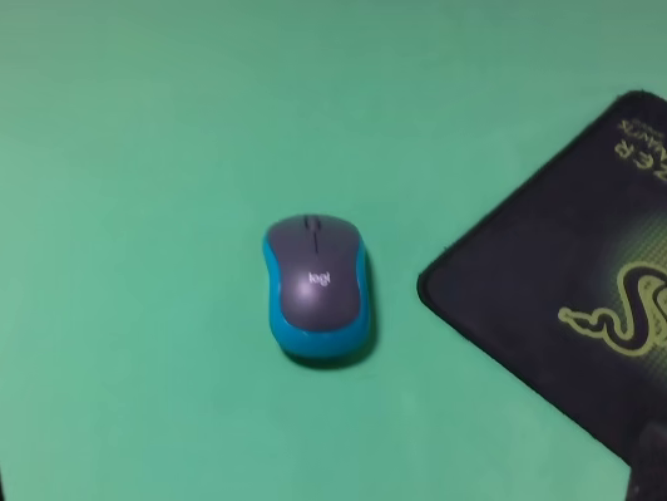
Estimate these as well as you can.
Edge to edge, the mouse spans 55 mm.
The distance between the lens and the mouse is 403 mm.
